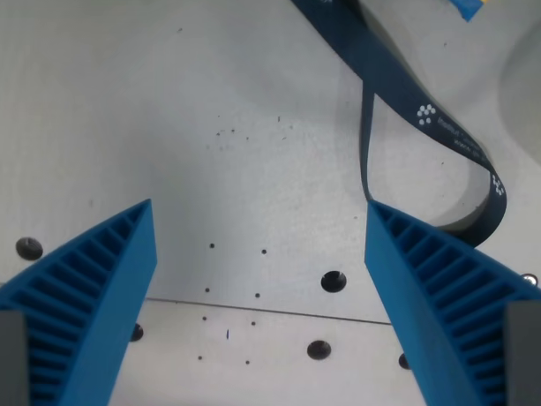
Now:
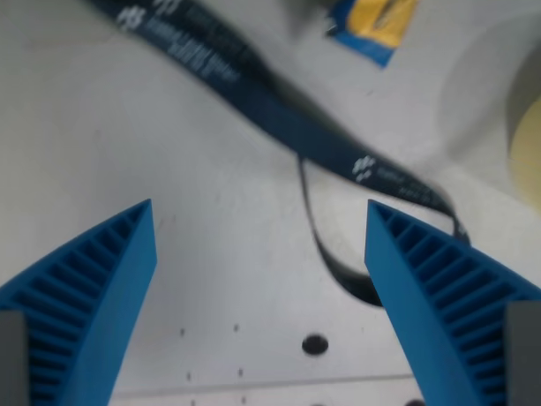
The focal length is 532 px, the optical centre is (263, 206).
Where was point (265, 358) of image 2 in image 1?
[283, 286]
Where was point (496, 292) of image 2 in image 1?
on the gripper
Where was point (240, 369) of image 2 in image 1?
[258, 292]
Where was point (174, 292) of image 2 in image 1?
[213, 206]
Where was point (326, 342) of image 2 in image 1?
[344, 281]
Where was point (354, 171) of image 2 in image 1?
[418, 115]
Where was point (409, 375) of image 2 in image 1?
hidden
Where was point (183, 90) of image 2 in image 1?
[272, 3]
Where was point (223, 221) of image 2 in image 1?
[277, 144]
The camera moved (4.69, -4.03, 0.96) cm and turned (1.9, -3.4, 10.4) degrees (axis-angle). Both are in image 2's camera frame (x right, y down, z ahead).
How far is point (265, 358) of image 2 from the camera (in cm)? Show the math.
Match in image 1: (283, 286)
Lens distortion: small
Corrected for the turn = (283, 286) rotated by (-1.9, 3.4, -10.4) degrees = (331, 297)
Shift in x = 331 - 265 = 66 px
Pixels from centre = 331 - 263 = 68 px
Depth = (focal length * move right - pixels from centre * move ahead) / shift = (532 * 4.69 - 68 * 0.96) / 66 = (2495.08 - 65.28) / 66 = 2429.8 / 66 = 36.8 cm
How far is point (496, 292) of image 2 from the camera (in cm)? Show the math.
Match in image 1: it moves with the camera, so can't triangulate
Depth by eye ≈ 10.7 cm
